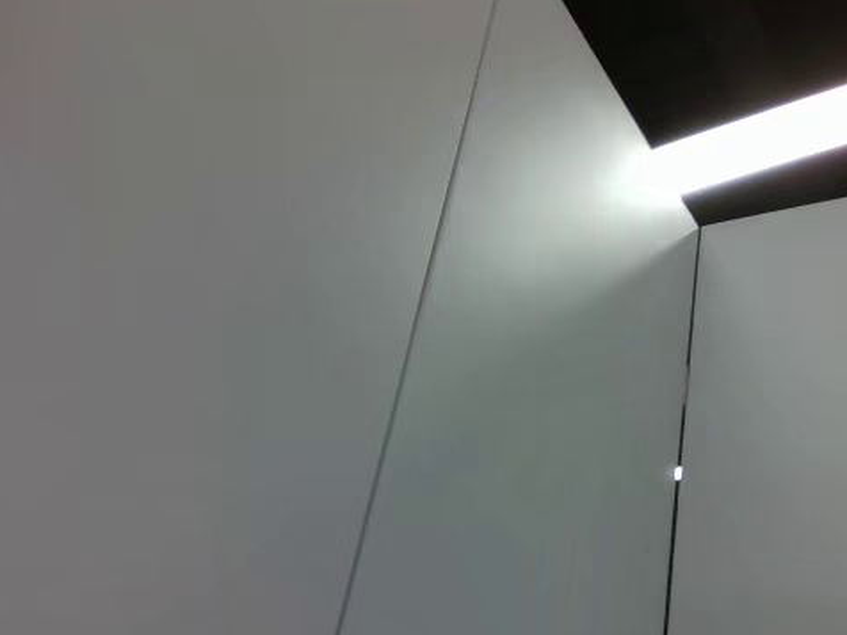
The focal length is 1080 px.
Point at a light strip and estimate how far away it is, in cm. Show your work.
Position in the image: (814, 120)
Edges: (818, 94), (835, 149)
Apparent size = sqrt((835 - 818)^2 + (149 - 94)^2) = 58 px
Actual size ≈ 14.9 cm
Depth = focal length * actual size / apparent size = 1080 * 14.9 / 58 = 277.4 cm
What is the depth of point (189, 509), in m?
0.490
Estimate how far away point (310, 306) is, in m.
0.582
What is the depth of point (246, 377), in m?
0.533
